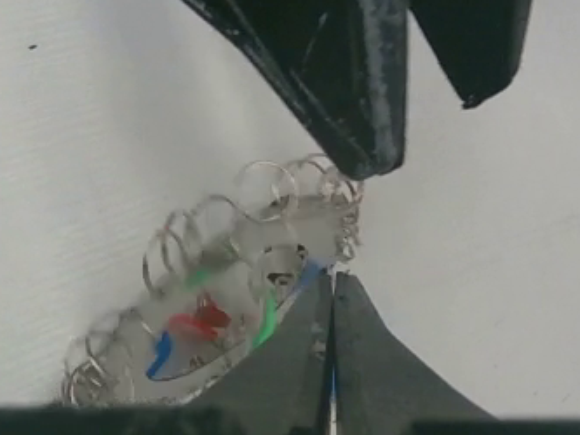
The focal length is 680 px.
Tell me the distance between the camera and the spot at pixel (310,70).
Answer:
Maybe 0.101 m.
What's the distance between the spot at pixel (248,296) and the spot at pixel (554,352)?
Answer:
Best guess: 0.194 m.
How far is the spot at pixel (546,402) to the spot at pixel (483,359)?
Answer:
Somewhere around 0.051 m.
